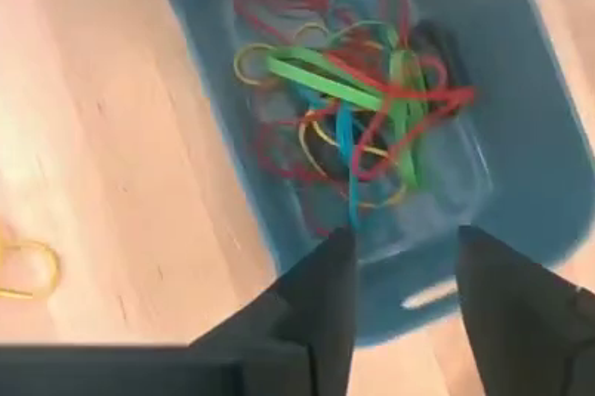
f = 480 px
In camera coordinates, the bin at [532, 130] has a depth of 22.8 cm.
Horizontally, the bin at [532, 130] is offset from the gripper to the right.
